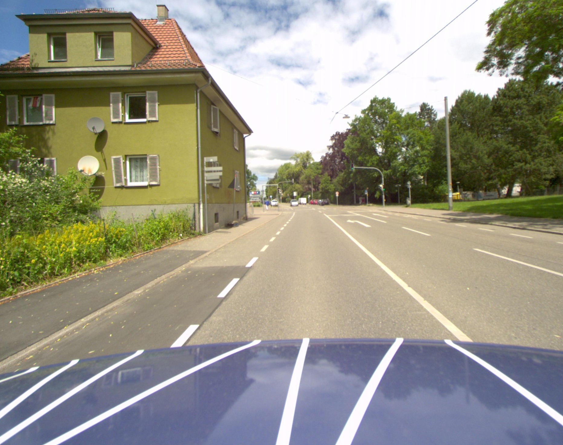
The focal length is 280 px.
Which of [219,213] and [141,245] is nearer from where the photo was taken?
[141,245]

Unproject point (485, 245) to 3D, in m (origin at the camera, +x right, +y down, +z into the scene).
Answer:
(6.66, 0.75, 8.49)

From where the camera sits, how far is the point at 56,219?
8426 millimetres

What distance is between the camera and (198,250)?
9.67m

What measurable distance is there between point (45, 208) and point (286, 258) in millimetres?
7211

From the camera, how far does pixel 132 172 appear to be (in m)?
12.6

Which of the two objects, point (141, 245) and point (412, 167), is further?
point (412, 167)

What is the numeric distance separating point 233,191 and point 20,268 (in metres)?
12.4

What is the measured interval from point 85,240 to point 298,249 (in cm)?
565

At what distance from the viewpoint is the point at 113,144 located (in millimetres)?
12285

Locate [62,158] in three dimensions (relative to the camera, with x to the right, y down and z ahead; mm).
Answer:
(-9239, -2761, 12545)

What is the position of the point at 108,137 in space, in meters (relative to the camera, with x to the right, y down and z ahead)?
(-7.31, -3.67, 12.28)

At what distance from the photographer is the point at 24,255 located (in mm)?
5691

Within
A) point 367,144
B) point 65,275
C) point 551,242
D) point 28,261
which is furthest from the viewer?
point 367,144

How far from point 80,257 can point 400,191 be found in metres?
51.5

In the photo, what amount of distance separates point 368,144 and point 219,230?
3910 centimetres

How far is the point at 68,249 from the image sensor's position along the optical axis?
270 inches

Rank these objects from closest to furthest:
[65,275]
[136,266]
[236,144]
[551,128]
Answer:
[65,275]
[136,266]
[551,128]
[236,144]

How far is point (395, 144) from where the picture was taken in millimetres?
43216

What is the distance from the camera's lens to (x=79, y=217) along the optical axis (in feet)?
31.8

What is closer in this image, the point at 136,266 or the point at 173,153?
the point at 136,266

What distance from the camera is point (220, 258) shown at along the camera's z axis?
849 centimetres

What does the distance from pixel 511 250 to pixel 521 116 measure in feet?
115
